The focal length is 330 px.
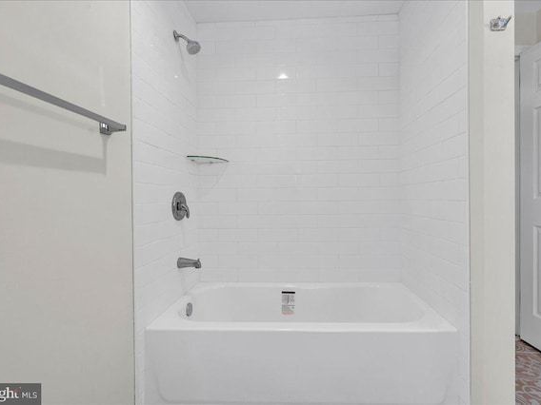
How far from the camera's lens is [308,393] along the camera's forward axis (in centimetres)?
144

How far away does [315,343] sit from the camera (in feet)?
4.73

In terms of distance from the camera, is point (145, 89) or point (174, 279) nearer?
point (145, 89)

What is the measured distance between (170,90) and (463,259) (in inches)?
67.2

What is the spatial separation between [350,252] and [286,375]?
3.47ft

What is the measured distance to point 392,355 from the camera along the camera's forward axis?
1.42 metres

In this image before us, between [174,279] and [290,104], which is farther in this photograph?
[290,104]

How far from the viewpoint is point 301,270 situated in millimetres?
2323

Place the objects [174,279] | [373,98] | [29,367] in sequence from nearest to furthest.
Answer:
[29,367], [174,279], [373,98]

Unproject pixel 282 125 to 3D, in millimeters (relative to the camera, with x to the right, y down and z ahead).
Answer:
(84, -541, 2315)

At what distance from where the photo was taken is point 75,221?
1.08 metres

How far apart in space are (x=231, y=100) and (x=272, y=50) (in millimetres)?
446

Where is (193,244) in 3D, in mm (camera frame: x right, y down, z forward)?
(-516, 286, 2258)

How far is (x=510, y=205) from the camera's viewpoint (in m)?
1.28

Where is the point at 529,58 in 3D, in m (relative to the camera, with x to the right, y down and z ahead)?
(1.98, -1.11, 2.49)

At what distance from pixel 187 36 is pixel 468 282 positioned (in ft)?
7.03

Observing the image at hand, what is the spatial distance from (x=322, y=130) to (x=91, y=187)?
61.3 inches

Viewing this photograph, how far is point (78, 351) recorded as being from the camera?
42.8 inches

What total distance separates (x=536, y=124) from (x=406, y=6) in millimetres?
1351

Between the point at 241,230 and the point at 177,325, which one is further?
the point at 241,230

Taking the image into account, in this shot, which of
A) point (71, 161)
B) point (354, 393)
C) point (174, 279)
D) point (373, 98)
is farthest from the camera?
point (373, 98)

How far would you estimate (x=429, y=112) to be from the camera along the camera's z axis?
1.74 m

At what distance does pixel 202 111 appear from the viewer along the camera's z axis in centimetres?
237
